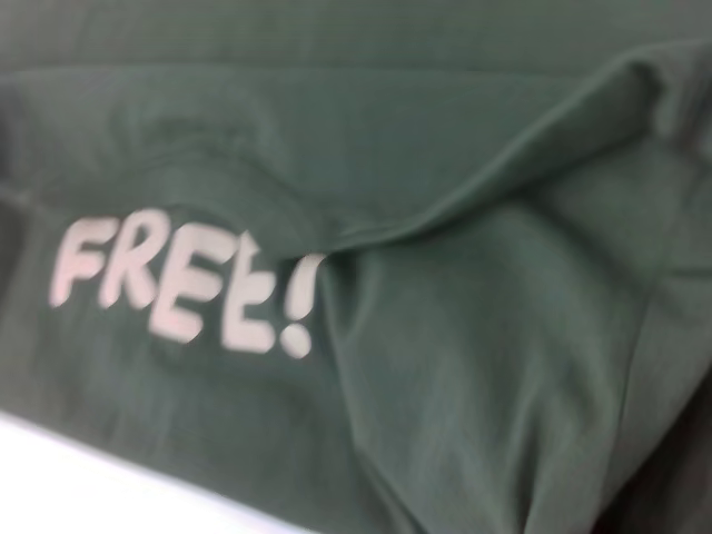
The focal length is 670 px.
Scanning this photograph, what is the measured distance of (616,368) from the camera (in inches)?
8.34

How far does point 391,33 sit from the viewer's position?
300mm

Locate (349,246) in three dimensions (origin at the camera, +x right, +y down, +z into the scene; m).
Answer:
(-0.005, -0.009, 0.273)

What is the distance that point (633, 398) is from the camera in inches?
8.16

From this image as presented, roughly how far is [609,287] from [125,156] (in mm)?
255

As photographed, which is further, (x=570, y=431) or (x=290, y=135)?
(x=290, y=135)

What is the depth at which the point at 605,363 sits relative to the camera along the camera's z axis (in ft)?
0.700

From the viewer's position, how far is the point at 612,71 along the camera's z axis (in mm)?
241

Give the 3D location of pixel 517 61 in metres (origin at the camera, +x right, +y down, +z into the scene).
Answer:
(0.061, -0.081, 0.265)

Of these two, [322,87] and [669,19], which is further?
[322,87]

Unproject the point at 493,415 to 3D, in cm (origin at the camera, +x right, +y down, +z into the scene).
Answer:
(4.3, 4.8, 22.2)

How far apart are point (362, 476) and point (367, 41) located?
0.187m

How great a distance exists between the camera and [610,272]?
0.739 feet

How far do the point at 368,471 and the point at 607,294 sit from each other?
10.2 cm

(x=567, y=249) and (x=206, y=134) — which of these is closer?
(x=567, y=249)

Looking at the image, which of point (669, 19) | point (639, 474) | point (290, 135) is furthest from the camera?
point (290, 135)

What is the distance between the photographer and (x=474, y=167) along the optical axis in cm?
25.9

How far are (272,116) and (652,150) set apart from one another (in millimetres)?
166

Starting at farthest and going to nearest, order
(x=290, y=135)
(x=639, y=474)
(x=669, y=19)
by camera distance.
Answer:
(x=290, y=135) > (x=669, y=19) > (x=639, y=474)

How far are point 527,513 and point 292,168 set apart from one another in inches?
6.75

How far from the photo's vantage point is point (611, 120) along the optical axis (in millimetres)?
238

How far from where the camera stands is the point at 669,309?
0.212 meters

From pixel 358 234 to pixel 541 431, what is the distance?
105mm
